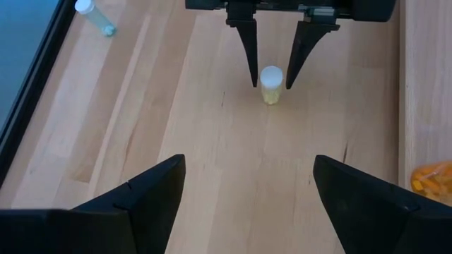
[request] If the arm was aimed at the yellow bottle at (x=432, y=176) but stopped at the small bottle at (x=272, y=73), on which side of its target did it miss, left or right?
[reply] Left
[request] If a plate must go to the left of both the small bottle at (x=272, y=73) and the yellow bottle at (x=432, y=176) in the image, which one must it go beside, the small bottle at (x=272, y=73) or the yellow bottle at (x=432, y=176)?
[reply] The small bottle
